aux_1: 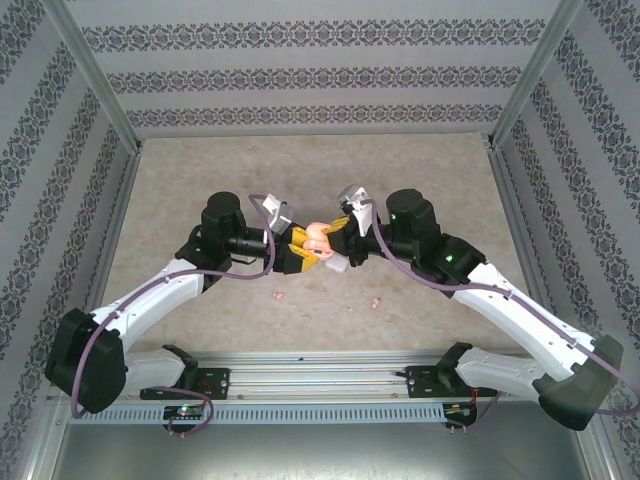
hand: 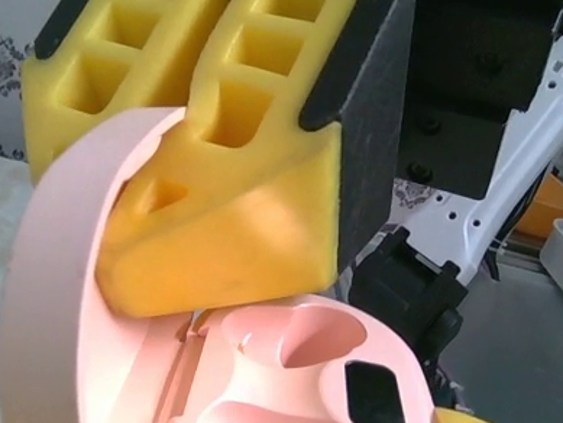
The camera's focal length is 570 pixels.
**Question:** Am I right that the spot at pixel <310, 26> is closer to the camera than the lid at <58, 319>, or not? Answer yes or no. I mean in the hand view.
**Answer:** No

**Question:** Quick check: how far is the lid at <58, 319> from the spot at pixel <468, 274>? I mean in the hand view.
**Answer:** 397 millimeters

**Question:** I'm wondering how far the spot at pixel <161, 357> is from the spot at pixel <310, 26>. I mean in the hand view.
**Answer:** 55 millimeters

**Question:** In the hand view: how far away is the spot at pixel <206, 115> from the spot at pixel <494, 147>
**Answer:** 73 millimeters

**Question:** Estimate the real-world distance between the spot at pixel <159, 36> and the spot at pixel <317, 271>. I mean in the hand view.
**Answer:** 45 millimeters

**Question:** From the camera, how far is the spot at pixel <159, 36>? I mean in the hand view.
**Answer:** 92 millimeters

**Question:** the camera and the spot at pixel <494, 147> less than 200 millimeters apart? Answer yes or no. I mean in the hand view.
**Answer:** Yes

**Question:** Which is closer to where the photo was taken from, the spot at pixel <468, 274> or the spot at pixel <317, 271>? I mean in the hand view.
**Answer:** The spot at pixel <317, 271>

